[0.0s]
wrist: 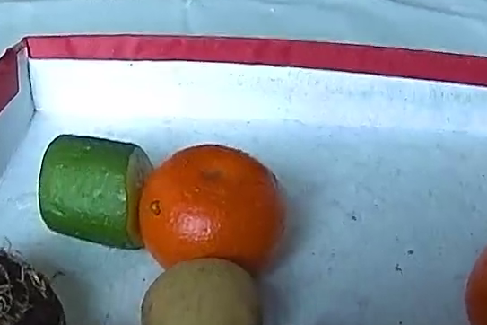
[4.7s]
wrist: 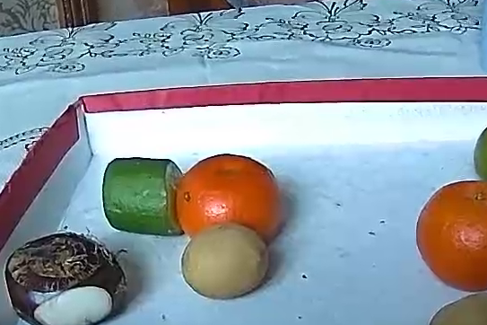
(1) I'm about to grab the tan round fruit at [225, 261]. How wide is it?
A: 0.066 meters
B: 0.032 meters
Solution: B
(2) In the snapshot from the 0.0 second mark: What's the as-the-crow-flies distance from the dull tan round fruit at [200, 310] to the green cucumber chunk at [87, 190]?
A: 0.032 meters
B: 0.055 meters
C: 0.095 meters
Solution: B
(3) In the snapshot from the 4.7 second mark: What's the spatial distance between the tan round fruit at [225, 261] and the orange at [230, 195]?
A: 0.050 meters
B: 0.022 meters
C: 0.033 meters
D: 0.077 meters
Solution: C
